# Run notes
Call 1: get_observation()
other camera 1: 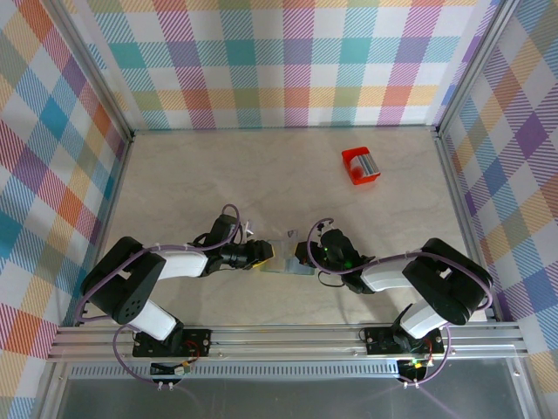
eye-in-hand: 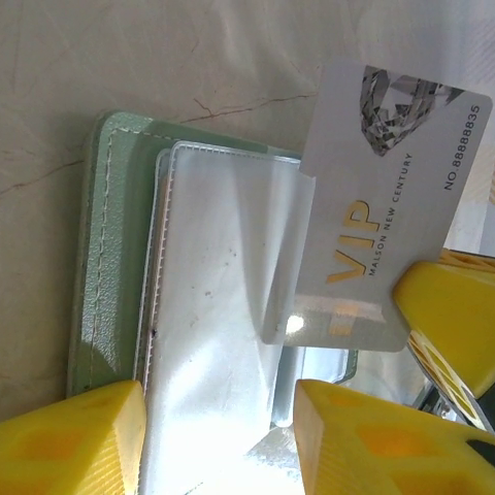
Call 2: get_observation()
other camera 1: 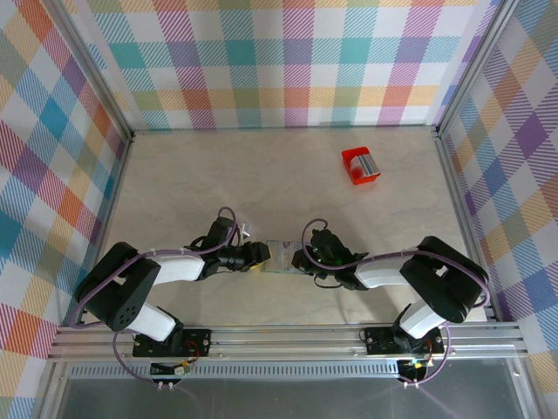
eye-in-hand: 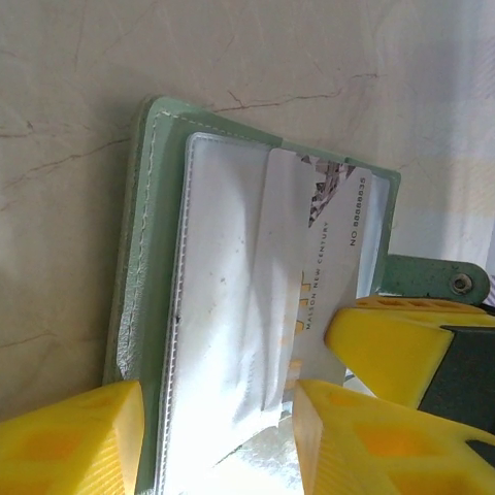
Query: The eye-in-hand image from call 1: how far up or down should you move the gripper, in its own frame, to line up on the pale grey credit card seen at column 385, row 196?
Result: Measured in the wrist cam image, the pale grey credit card seen at column 385, row 196's vertical distance from the end effector's aim line is 1.3 inches up.
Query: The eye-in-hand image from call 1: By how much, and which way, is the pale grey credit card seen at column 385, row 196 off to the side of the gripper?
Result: The lateral move that lines the hand up with the pale grey credit card seen at column 385, row 196 is 2.0 inches right.
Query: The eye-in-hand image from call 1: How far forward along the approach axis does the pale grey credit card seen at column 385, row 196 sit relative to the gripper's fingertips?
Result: The along-axis distance from the fingertips to the pale grey credit card seen at column 385, row 196 works out to 1.9 inches.
